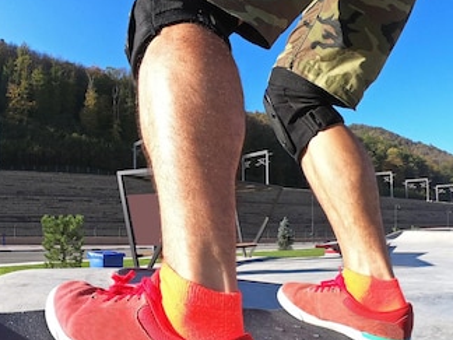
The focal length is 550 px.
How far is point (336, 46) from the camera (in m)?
0.894
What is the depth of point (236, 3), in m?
0.612
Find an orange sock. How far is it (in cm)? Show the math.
Pixel: (200, 309)
Opposite edges: (161, 286), (242, 333)
Span in the image = sqrt((242 - 161)^2 + (333 - 286)^2) = 94 px
Actual span ≈ 10.1 cm
Depth = focal length * actual span / span in the image = 550 * 10.1 / 94 = 59.1 cm
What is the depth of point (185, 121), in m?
0.595
